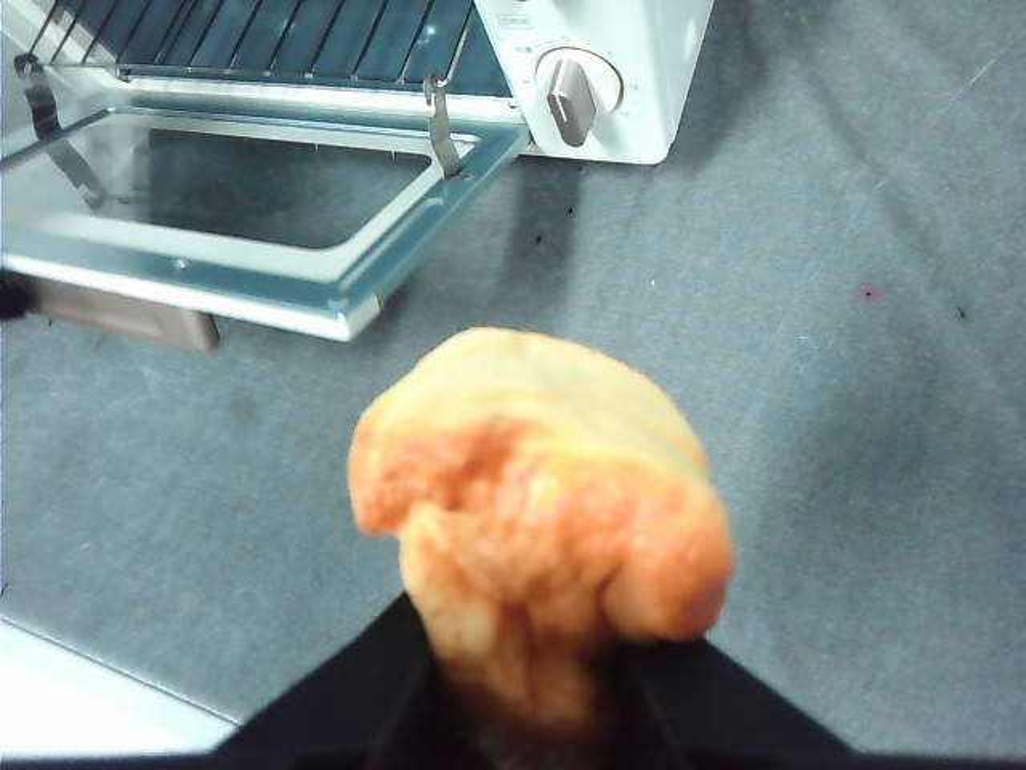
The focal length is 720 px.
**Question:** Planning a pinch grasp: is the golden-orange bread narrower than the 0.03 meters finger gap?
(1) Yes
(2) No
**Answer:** 2

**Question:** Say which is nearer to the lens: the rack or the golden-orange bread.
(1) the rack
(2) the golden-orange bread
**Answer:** 2

